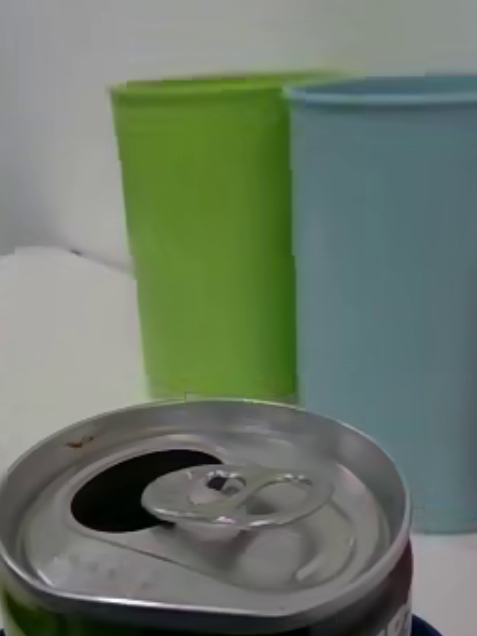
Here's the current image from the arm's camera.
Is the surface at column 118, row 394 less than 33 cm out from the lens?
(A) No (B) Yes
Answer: (A) No
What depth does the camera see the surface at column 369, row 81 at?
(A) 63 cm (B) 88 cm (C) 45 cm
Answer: (C) 45 cm
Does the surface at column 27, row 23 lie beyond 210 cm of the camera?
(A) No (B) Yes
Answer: (A) No
